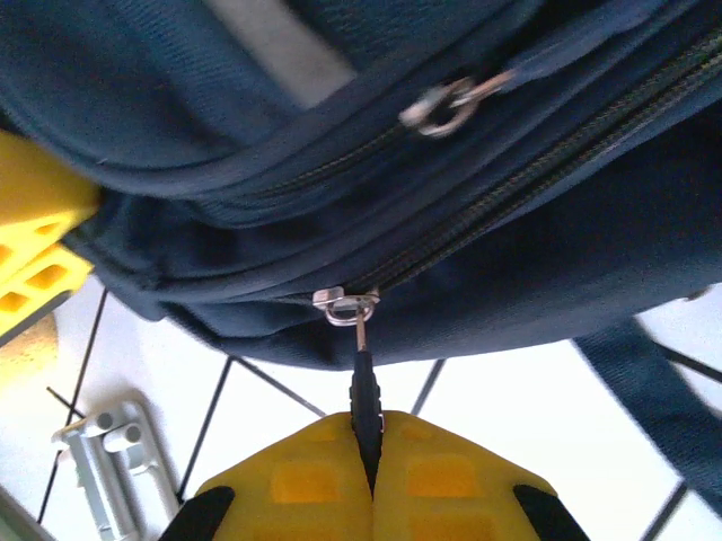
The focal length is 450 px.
The surface at (100, 344) to the surface at (410, 209), how far in centimeters? Roughly is fine. Number only. Answer: 26
How far is the surface at (55, 140) from where the picture was taken in centimeters? Roughly is fine. Number only. Answer: 9
Please determine how far apart the surface at (82, 225) and the surface at (55, 140) are. (Unit: centimeters) Roughly is fine. Number only. Answer: 3
